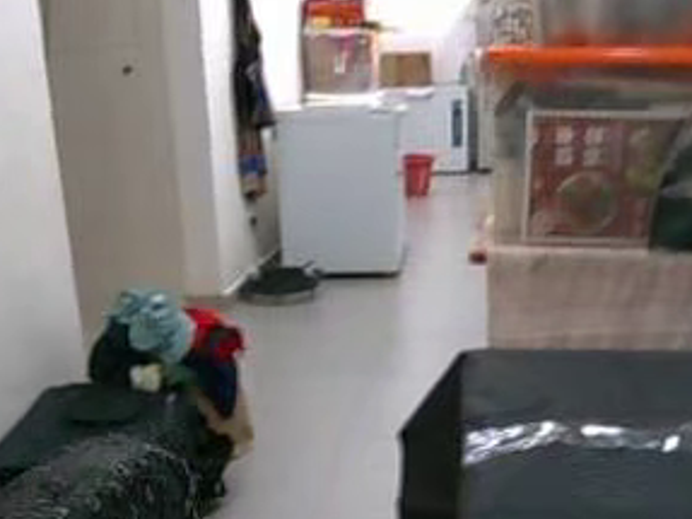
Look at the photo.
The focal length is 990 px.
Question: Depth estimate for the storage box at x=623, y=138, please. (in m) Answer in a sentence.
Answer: Looking through the camera, the storage box at x=623, y=138 is about 1.289 metres away.

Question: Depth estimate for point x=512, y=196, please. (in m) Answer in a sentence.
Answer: Looking through the camera, point x=512, y=196 is about 1.333 metres away.

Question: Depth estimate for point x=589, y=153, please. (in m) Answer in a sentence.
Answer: Looking through the camera, point x=589, y=153 is about 1.298 metres away.

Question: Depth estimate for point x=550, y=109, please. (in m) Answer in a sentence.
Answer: Looking through the camera, point x=550, y=109 is about 1.299 metres away.

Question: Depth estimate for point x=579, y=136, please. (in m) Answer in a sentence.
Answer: Looking through the camera, point x=579, y=136 is about 1.297 metres away.

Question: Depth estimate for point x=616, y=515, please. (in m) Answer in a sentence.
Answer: Looking through the camera, point x=616, y=515 is about 0.530 metres away.

